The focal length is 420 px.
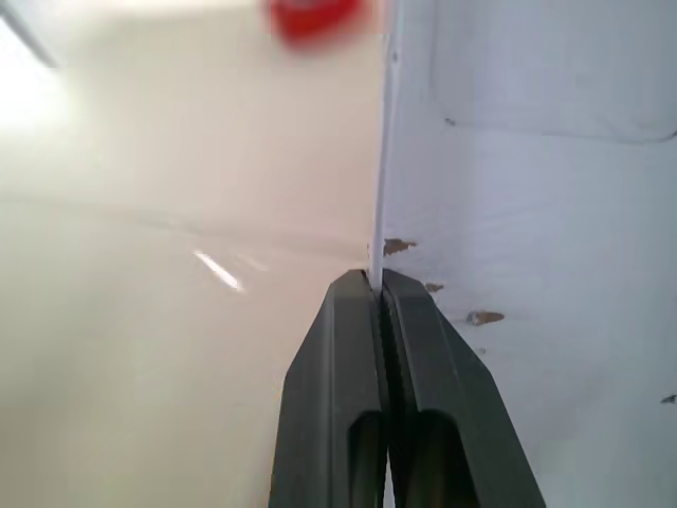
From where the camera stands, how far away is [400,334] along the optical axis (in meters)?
0.069

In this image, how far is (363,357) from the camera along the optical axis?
65 mm

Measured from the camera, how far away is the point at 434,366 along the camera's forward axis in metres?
0.064

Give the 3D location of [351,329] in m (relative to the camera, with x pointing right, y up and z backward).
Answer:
(0.003, -0.013, -0.069)

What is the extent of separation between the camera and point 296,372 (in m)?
0.067

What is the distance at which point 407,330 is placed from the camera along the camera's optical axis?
69mm

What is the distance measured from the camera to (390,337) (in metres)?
0.070

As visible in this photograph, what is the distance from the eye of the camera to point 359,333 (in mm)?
69

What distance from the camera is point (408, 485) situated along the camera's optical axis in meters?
0.063

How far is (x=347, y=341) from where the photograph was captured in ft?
0.220
